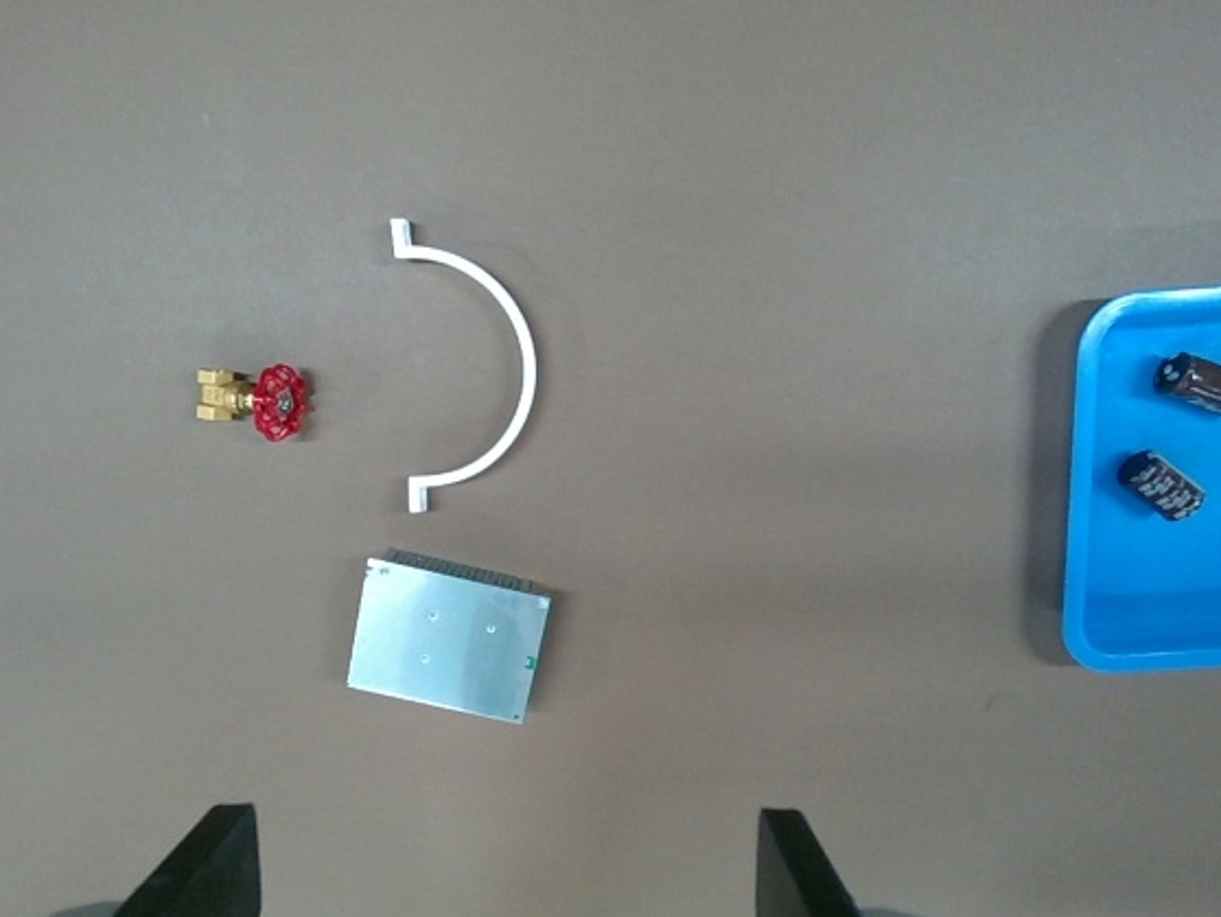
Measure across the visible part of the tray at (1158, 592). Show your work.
Actual span ≈ 26.0 cm
Edges: (1158, 292), (1158, 668)
Span in pixels = 668 − 292 = 376 px
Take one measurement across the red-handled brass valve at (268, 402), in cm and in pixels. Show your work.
Actual span ≈ 7.4 cm
Edges: (200, 402), (307, 402)
Span in pixels = 307 − 200 = 107 px
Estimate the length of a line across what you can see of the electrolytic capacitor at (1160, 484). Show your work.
Actual span ≈ 5.6 cm
Edges: (1127, 460), (1195, 511)
Span in pixels = √((1195 − 1127)² + (511 − 460)²) = 85 px
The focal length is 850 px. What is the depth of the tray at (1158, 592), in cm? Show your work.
Distance from the camera = focal length × actual span ÷ span in pixels = 850 × 26.0 ÷ 376 = 58.8 cm
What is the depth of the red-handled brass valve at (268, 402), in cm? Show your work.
Distance from the camera = focal length × actual span ÷ span in pixels = 850 × 7.4 ÷ 107 = 58.8 cm
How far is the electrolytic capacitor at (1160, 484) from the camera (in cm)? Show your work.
Distance from the camera = focal length × actual span ÷ span in pixels = 850 × 5.6 ÷ 85 = 56.0 cm
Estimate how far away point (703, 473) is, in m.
0.610
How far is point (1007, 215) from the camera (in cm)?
56.6
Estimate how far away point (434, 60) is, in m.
0.556
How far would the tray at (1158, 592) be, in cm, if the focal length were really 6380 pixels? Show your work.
Distance from the camera = focal length × actual span ÷ span in pixels = 6380 × 26.0 ÷ 376 = 441.2 cm
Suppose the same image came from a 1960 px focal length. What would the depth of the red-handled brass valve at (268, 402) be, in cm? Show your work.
Distance from the camera = focal length × actual span ÷ span in pixels = 1960 × 7.4 ÷ 107 = 135.6 cm
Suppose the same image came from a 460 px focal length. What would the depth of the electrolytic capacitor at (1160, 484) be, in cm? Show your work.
Distance from the camera = focal length × actual span ÷ span in pixels = 460 × 5.6 ÷ 85 = 30.3 cm
